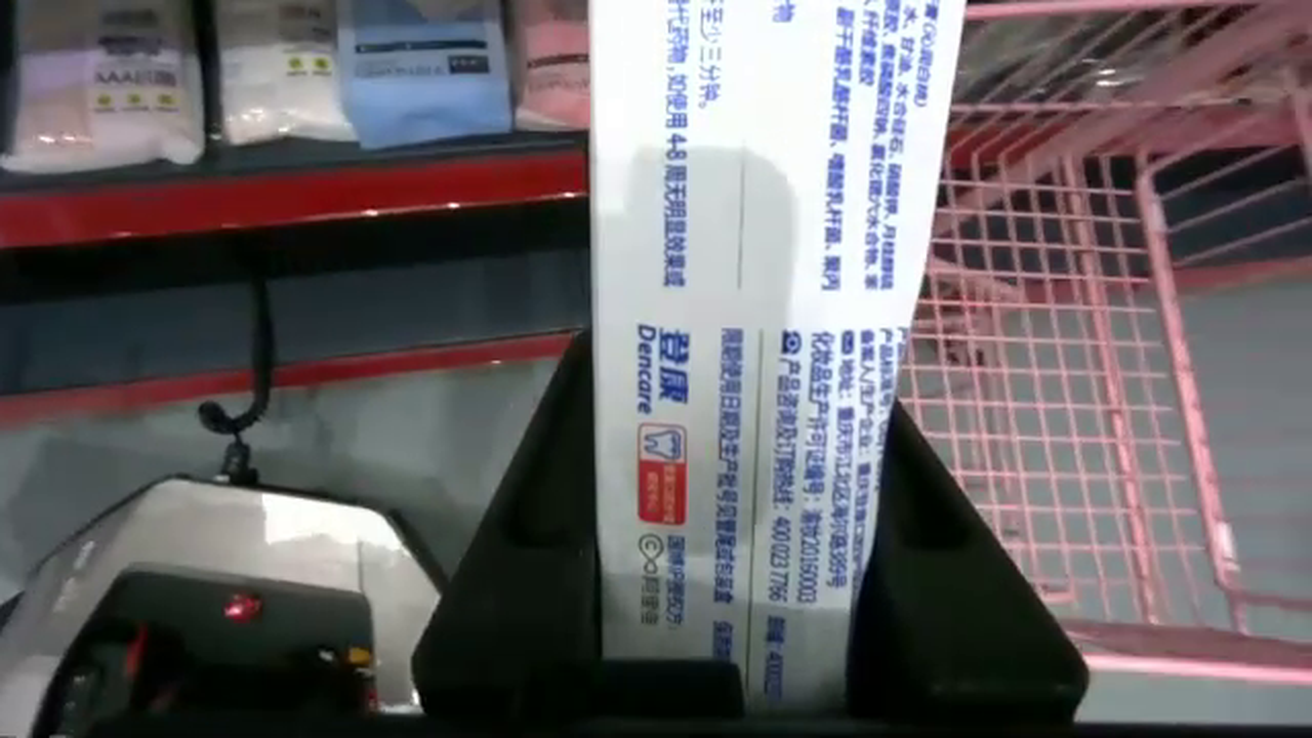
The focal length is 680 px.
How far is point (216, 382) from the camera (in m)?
0.91
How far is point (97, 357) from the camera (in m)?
0.89
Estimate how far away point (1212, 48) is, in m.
0.44
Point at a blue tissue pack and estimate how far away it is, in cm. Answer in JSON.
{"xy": [421, 48], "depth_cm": 51.3}
